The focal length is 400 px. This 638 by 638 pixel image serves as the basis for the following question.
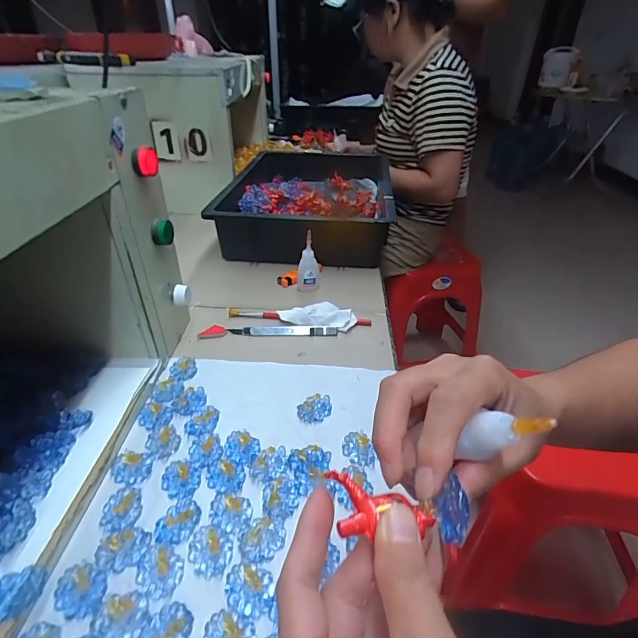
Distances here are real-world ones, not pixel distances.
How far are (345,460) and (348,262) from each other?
0.384m

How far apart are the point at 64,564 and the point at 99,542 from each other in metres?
0.024

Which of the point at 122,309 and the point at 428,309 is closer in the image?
the point at 122,309

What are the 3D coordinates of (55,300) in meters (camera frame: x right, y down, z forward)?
(-0.275, -0.019, 0.421)

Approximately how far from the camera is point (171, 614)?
0.892ft

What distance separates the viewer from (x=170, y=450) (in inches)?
14.94

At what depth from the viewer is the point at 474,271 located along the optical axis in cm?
123.9

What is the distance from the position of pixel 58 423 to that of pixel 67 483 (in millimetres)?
59

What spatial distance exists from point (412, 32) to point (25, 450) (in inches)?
42.74

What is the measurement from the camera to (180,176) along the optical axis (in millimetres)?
834

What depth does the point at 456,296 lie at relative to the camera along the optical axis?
4.085 feet

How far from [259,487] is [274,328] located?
22.6 cm

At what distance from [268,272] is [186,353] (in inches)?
8.99

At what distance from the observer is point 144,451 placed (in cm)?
37.9

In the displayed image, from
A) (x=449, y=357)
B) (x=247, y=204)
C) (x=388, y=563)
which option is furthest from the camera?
(x=247, y=204)

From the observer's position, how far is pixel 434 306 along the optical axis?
1573 mm

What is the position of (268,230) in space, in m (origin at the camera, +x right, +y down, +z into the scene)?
(-0.081, -0.142, 0.648)

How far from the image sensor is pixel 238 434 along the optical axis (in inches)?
15.42

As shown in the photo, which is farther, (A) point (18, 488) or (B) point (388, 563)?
(A) point (18, 488)

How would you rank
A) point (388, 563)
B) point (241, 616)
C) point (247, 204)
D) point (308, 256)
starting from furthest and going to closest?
point (247, 204), point (308, 256), point (241, 616), point (388, 563)

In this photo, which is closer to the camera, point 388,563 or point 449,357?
point 388,563

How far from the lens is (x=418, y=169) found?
0.990 m

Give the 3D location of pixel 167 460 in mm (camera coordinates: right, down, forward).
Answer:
(-139, 130, 370)
